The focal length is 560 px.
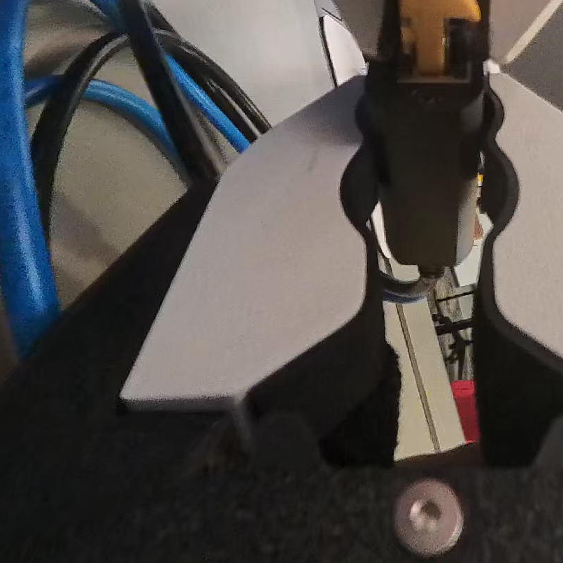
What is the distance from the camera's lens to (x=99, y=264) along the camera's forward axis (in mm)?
172

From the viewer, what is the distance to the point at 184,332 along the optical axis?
0.079 m

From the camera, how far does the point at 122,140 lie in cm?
18.8

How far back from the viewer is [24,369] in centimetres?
8.0

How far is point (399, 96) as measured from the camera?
0.293 feet

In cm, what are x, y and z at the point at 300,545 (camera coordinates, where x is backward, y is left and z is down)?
(-5.6, -0.3, 2.1)

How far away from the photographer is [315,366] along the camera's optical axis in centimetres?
7.3

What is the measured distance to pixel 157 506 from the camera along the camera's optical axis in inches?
2.42

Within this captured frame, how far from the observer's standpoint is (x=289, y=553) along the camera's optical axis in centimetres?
5.6

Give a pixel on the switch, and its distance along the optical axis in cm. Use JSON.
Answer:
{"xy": [427, 153], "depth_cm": 9.7}
